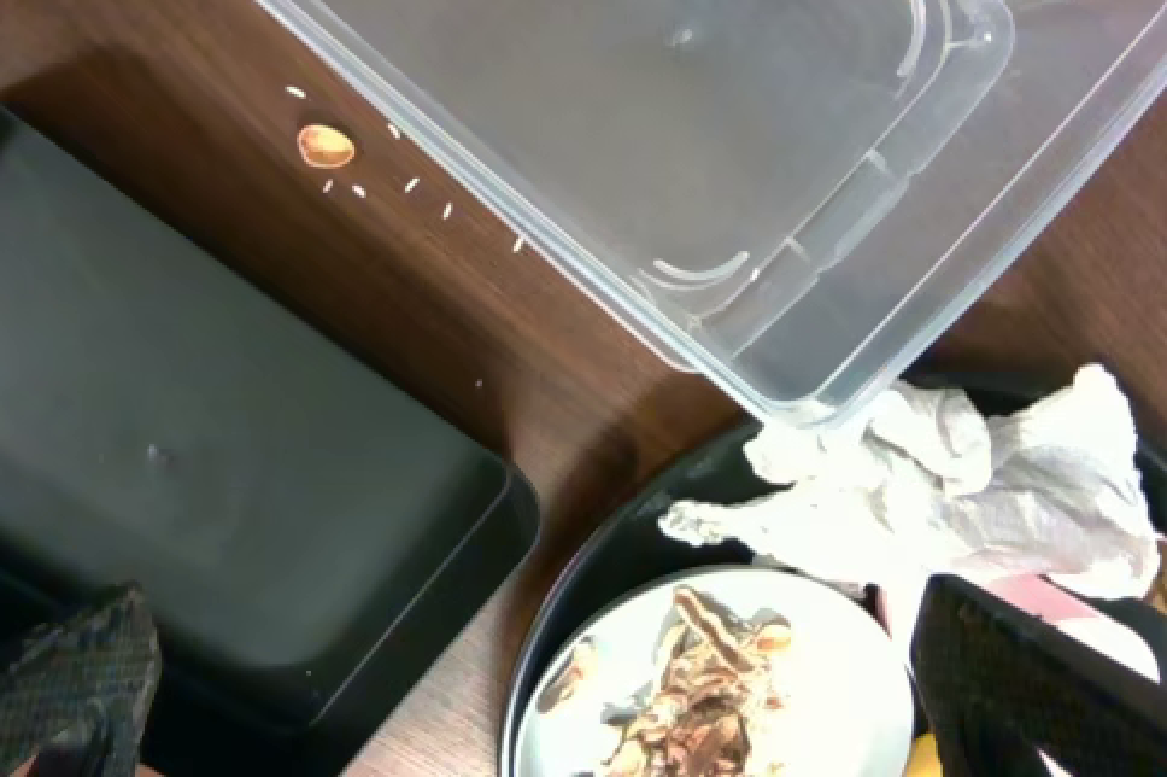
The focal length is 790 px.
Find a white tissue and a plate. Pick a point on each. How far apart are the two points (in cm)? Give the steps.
White tissue: at (939, 488), depth ≈ 31.7 cm
Plate: at (847, 679), depth ≈ 36.3 cm
Difference across the image ≈ 9.9 cm
Depth difference = 36.3 - 31.7 = 4.6 cm
Total distance = √(difference across the image² + depth difference²) = √(9.9² + 4.6²) = 10.9 cm
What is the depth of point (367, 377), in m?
0.320
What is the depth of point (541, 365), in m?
0.327
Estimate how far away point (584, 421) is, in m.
0.335
